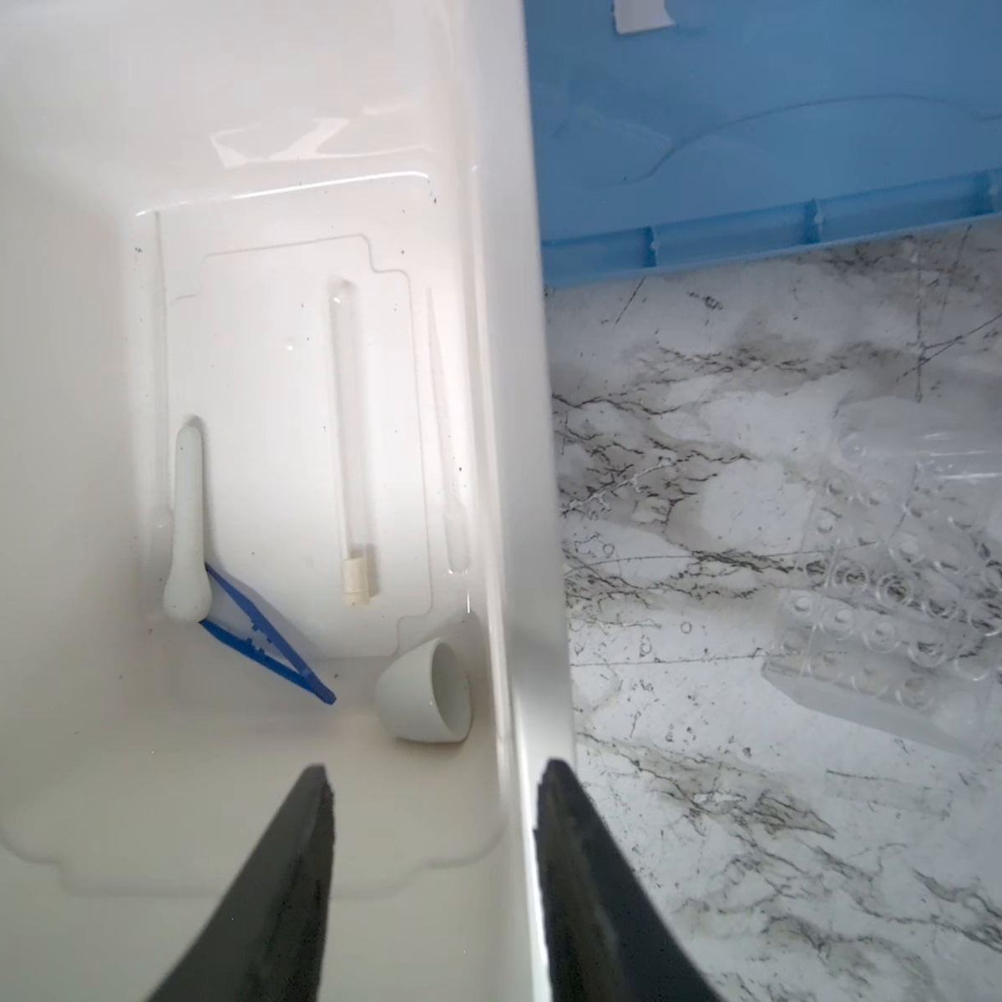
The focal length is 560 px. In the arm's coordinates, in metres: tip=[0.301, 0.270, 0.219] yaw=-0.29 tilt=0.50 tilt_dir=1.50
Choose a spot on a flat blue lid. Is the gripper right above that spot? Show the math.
Flat blue lid: at (861, 130)
Spot straight below the gripper: (465, 590)
Error right in the picture ≈ 0.190 m
Error up in the picture ≈ 0.209 m
Picture right, in the arm's axes = (cos(yaw), sin(yaw)) = (cos(-0.29), sin(-0.29)) = (0.958, -0.286)
Picture up, in the arm's axes = (-sin(yaw), cos(yaw)) = (0.286, 0.958)
Move = error right × picture right + error up × picture up = 0.190 × (0.958, -0.286) + 0.209 × (0.286, 0.958) = (0.242, 0.146) m
Goal = tip + move = (0.301, 0.270) + (0.242, 0.146) = (0.543, 0.416) m
Distance to move = √(0.242² + 0.146²) = 0.283 m
Lined up (within 0.02 m)? 0.283 ≥ 0.02, so no
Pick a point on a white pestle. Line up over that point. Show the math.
White pestle: at (190, 528)
Spot straight below the gripper: (465, 590)
Error right in the picture ≈ -0.152 m
Error up in the picture ≈ 0.030 m
Picture right, in the arm's axes = (cos(yaw), sin(yaw)) = (cos(-0.29), sin(-0.29)) = (0.958, -0.286)
Picture up, in the arm's axes = (-sin(yaw), cos(yaw)) = (0.286, 0.958)
Move = error right × picture right + error up × picture up = -0.152 × (0.958, -0.286) + 0.030 × (0.286, 0.958) = (-0.137, 0.072) m
Goal = tip + move = (0.301, 0.270) + (-0.137, 0.072) = (0.164, 0.342) m
Distance to move = √((-0.137)² + 0.072²) = 0.155 m
Lined up already (within 0.02 m)? 0.155 ≥ 0.02, so no
